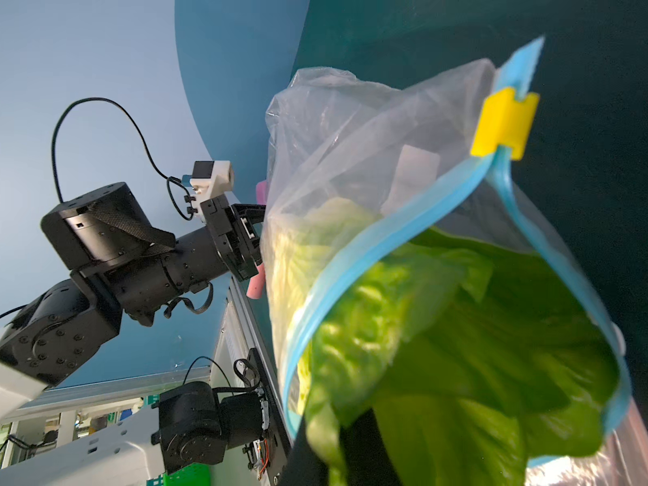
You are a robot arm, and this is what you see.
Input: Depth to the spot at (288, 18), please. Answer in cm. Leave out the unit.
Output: 47.7
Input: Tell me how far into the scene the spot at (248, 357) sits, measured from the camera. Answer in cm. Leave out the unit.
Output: 51.0
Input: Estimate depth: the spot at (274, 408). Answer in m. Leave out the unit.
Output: 0.419
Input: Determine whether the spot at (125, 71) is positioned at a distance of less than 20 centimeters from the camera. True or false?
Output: false
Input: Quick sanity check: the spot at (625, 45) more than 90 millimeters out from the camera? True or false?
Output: true
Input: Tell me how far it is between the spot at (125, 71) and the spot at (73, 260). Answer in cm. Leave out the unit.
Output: 34.7
